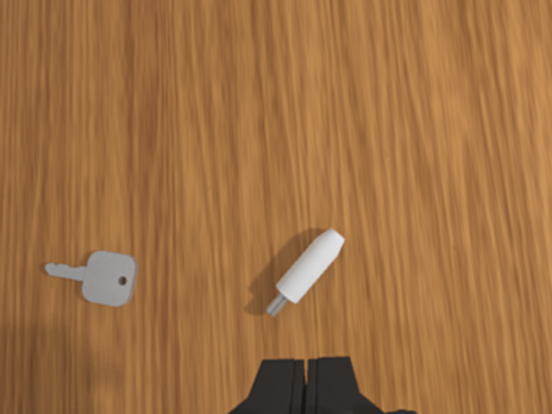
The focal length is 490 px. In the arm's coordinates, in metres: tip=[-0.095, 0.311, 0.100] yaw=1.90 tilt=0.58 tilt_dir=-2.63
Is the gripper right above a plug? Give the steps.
Plug: at (306, 270)
Spot straight below the gripper: (339, 342)
Error right in the image ≈ -0.011 m
Error up in the image ≈ 0.031 m
Image right, in the arm's axes = (cos(yaw), sin(yaw)) = (cos(1.90), sin(1.90)) = (-0.323, 0.946)
Image up, in the arm's axes = (-sin(yaw), cos(yaw)) = (-0.946, -0.323)
Move = error right × image right + error up × image up = -0.011 × (-0.323, 0.946) + 0.031 × (-0.946, -0.323) = (-0.026, -0.020) m
Goal = tip + move = (-0.095, 0.311) + (-0.026, -0.020) = (-0.121, 0.291) m
Length of the move = √((-0.026)² + (-0.020)²) = 0.033 m
Lined up (within 0.02 m)? 0.033 ≥ 0.02, so no
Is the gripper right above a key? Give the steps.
Key: at (102, 277)
Spot straight below the gripper: (339, 342)
Error right in the image ≈ -0.105 m
Error up in the image ≈ 0.031 m
Image right, in the arm's axes = (cos(yaw), sin(yaw)) = (cos(1.90), sin(1.90)) = (-0.323, 0.946)
Image up, in the arm's axes = (-sin(yaw), cos(yaw)) = (-0.946, -0.323)
Move = error right × image right + error up × image up = -0.105 × (-0.323, 0.946) + 0.031 × (-0.946, -0.323) = (0.005, -0.109) m
Goal = tip + move = (-0.095, 0.311) + (0.005, -0.109) = (-0.090, 0.202) m
Length of the move = √(0.005² + (-0.109)²) = 0.109 m
Lined up (within 0.02 m)? 0.109 ≥ 0.02, so no
